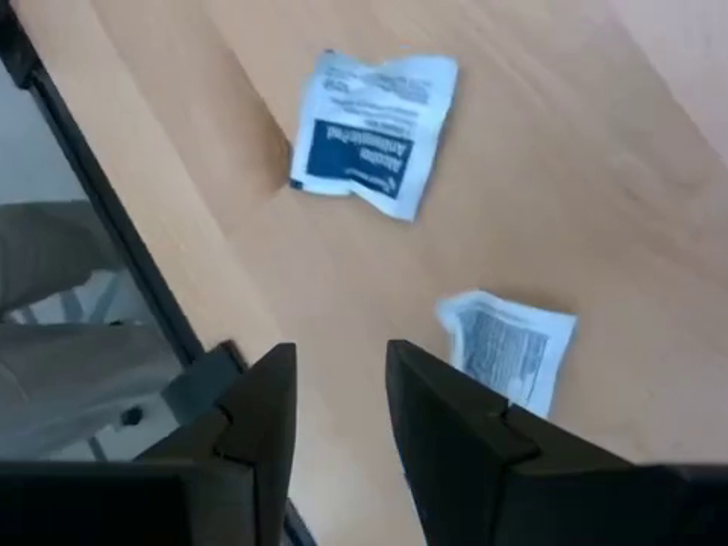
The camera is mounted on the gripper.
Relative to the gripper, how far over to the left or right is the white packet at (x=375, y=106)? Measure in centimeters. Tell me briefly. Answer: Around 1.5 centimeters right.
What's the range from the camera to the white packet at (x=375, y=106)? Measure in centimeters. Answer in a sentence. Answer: Its depth is about 15.2 centimeters.
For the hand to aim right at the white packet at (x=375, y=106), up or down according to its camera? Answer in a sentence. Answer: Head up to aim at the white packet at (x=375, y=106).
